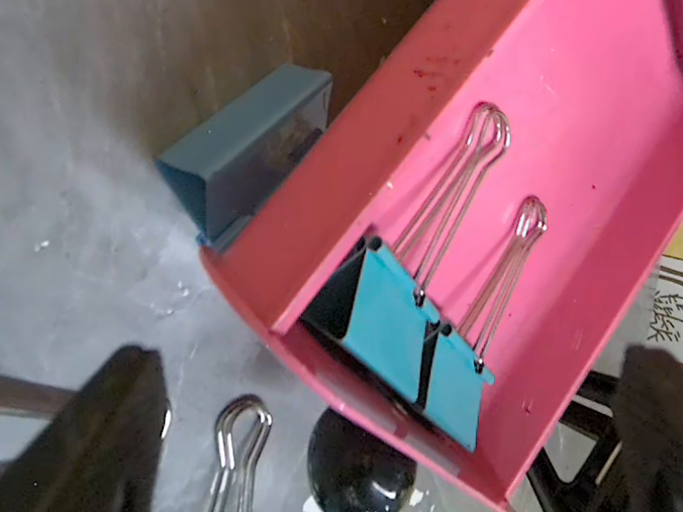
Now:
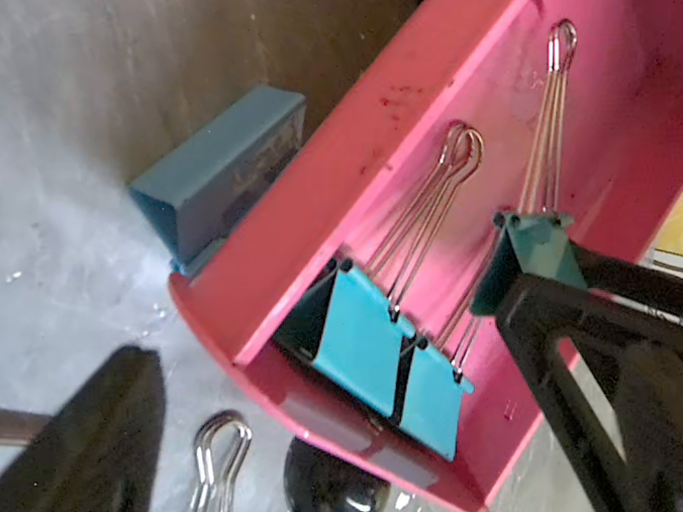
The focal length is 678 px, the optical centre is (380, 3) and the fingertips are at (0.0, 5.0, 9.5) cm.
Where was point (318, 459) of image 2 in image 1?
[346, 440]
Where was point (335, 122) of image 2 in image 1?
[367, 96]
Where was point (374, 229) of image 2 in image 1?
[402, 209]
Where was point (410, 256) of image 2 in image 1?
[436, 239]
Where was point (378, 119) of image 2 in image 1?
[413, 90]
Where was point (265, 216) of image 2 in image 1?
[296, 189]
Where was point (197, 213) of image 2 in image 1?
[224, 189]
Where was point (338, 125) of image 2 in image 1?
[370, 99]
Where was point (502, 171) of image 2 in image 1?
[527, 156]
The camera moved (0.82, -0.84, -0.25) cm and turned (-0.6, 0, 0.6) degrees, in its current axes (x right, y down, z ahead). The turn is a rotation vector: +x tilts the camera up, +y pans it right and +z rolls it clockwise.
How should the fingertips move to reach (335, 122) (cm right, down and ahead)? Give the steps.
Match in image 1: (367, 96)
Lens distortion: small
Without the rotation = (367, 96) rotated by (0.6, 0, -0.6) degrees = (368, 89)
Disparity in x = 368 - 335 = 33 px
Pixels from centre = 368 - 380 = -12 px
Depth = (focal length * move right - pixels from centre * move ahead) / disparity = (678 * 0.82 - (-12) * (-0.25)) / 33 = (555.96 - 3) / 33 = 552.96 / 33 = 16.8 cm
Right of the camera = (x - centre x) * depth / focal length = (335 - 380) * 16.8 / 678 = -1.1 cm
Down from the camera = (y - centre y) * depth / focal length = (122 - 3) * 16.8 / 678 = 2.9 cm
From the fingertips = (right, down, depth) - fingertips = (-1.1, 2.9, 16.8) - (0.0, 5.0, 9.5) = (-1.1, -2.1, 7.3) cm
Between the fingers? no
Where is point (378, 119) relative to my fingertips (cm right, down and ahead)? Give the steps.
Match in image 1: (413, 90)
Lens distortion: small
Without the rotation = (413, 90) rotated by (0.6, 0, -0.6) degrees = (414, 82)
Disparity in y = 82 - 119 = -37 px
Pixels from centre = 82 - 3 = 79 px
Depth = (focal length * move down - pixels from centre * move ahead) / disparity = (678 * (-0.84) - 79 * (-0.25)) / (-37) = (-569.52 - (-19.75)) / (-37) = -549.77 / (-37) = 14.9 cm
Right of the camera ~ 0.0 cm
Down from the camera ~ 2.4 cm
From the fingertips = (right, down, depth) - fingertips = (0.0, 2.4, 14.9) - (0.0, 5.0, 9.5) = (0.0, -2.6, 5.4) cm
Between the fingers? no
